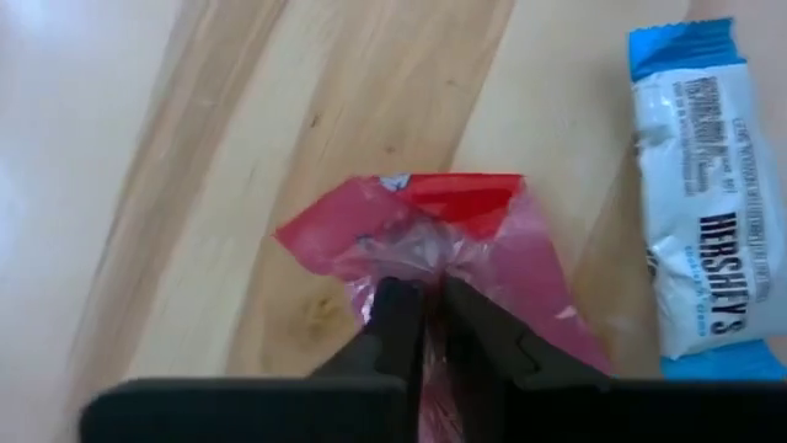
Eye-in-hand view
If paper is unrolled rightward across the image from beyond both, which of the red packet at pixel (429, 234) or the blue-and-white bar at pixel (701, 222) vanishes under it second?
the blue-and-white bar
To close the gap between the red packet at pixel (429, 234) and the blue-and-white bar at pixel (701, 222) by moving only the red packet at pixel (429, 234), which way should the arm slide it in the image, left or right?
right
